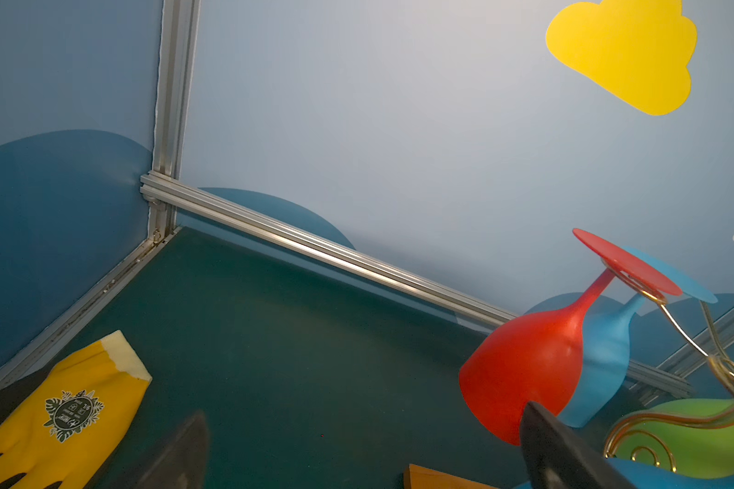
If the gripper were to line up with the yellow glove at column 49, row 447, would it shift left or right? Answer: left
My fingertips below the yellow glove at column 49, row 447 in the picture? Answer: no
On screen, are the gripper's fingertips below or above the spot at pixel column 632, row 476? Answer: above
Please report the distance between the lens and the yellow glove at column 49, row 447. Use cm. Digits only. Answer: 26.1
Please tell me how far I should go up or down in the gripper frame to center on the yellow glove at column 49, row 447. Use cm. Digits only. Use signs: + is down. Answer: +17.2
